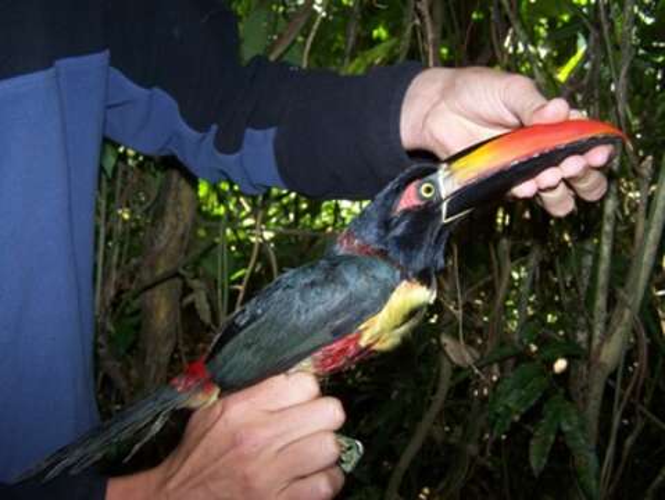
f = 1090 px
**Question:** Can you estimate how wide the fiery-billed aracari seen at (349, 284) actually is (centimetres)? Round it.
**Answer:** 7

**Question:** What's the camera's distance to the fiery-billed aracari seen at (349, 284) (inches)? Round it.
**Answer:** 27

